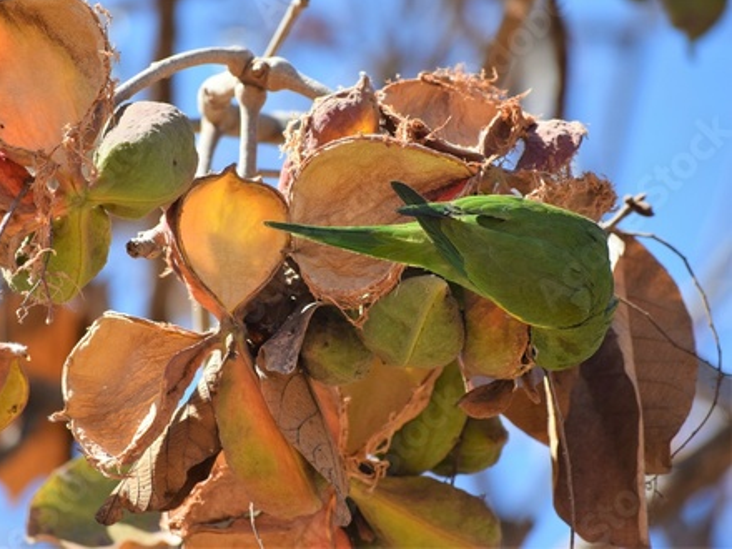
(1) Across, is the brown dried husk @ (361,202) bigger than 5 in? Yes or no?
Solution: no
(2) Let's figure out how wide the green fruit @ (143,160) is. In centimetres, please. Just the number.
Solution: 4.5
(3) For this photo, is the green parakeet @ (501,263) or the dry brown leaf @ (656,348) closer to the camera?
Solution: green parakeet
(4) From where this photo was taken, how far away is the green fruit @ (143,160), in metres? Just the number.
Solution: 0.993
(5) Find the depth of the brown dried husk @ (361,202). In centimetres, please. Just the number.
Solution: 102.3
